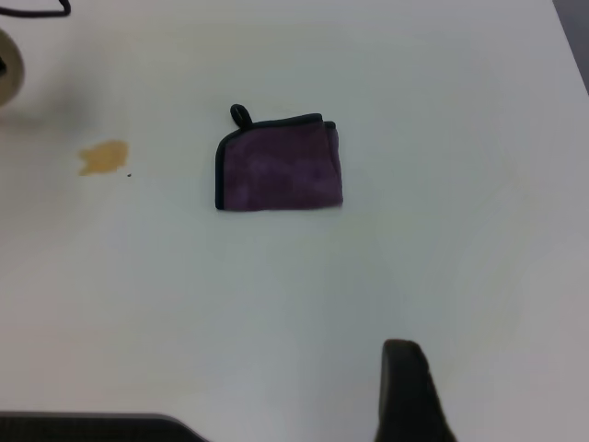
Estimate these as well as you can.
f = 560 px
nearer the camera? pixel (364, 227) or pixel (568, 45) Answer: Pixel (364, 227).
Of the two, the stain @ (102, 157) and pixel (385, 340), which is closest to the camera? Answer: Pixel (385, 340).
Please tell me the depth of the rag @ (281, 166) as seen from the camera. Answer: 57.4 cm.
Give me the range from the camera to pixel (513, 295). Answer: 50.8 cm.
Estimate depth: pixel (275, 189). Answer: 56.2 cm.
